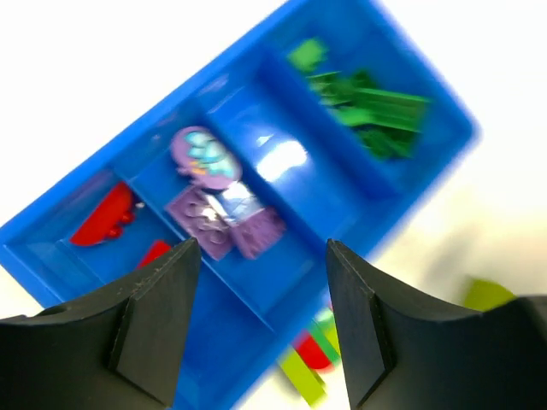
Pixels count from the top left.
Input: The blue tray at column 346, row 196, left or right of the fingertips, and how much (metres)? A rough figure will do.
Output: 0.08 m right, more or less.
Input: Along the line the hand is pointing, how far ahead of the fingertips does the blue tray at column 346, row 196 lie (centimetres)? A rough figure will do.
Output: The blue tray at column 346, row 196 is 15 cm ahead.
